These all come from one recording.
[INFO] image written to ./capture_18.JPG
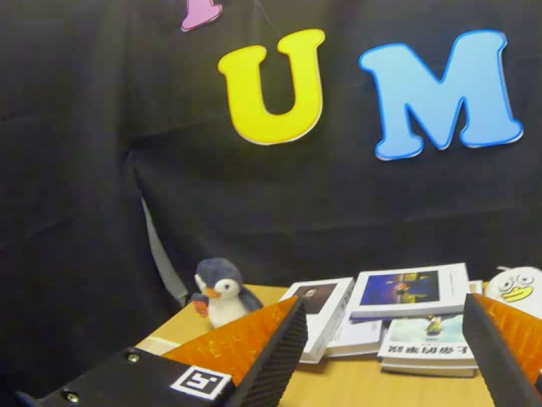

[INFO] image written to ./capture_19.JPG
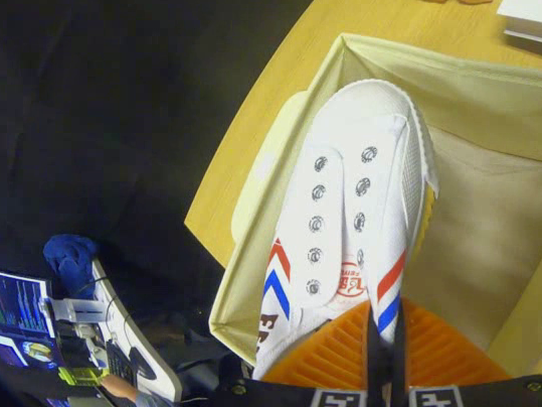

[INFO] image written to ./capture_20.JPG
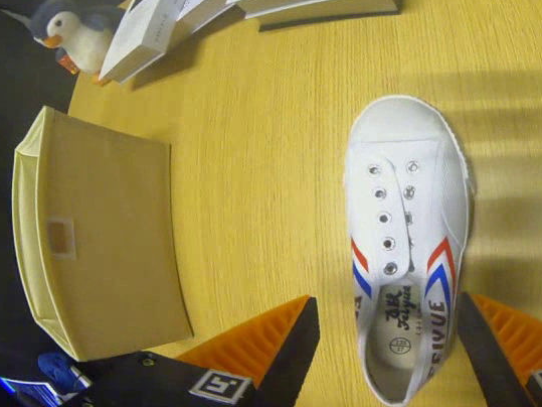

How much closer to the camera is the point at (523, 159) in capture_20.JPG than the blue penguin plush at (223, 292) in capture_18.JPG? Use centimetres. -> 51.2 centimetres
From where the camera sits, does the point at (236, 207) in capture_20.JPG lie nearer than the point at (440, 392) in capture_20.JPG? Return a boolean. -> false
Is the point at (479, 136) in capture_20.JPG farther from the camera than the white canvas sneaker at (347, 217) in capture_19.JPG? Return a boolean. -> true
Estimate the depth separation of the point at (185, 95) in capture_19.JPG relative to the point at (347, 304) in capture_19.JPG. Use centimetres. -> 69.4 centimetres
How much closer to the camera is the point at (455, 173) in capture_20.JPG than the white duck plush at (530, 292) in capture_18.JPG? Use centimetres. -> 18.4 centimetres
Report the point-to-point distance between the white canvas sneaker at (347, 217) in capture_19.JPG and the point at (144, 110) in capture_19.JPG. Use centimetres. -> 79.3 centimetres
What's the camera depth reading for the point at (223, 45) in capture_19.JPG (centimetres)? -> 80.2 centimetres
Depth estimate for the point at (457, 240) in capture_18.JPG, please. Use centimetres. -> 71.2 centimetres
